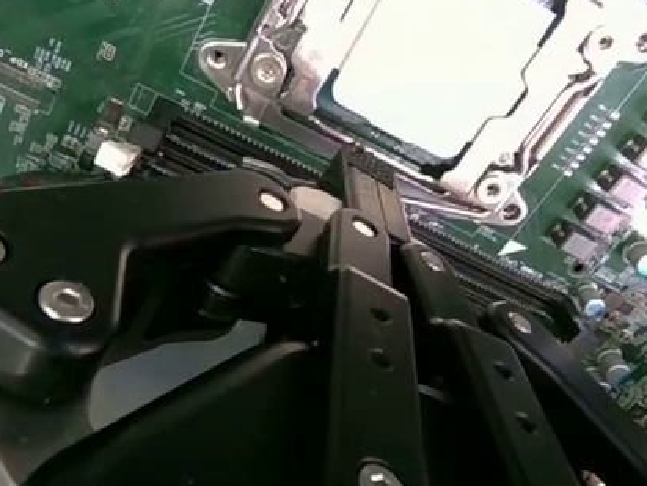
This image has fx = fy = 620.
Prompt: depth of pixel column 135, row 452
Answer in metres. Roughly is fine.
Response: 0.07 m.

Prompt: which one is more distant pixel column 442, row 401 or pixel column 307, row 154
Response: Pixel column 307, row 154.

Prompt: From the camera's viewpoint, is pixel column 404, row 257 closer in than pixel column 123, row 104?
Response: Yep.

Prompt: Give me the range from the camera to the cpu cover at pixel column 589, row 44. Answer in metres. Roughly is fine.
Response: 0.15 m.

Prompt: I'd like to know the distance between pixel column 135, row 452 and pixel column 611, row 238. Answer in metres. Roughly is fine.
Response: 0.16 m.

